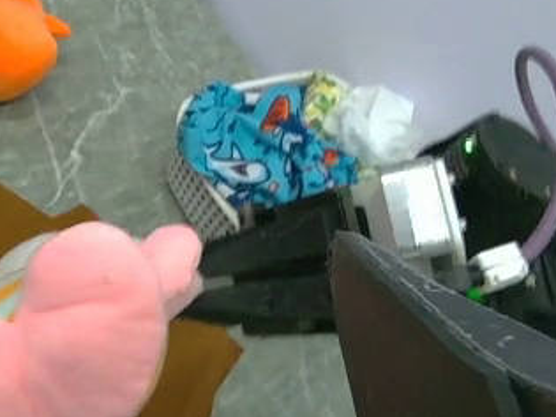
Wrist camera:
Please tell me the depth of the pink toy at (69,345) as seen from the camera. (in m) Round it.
0.23 m
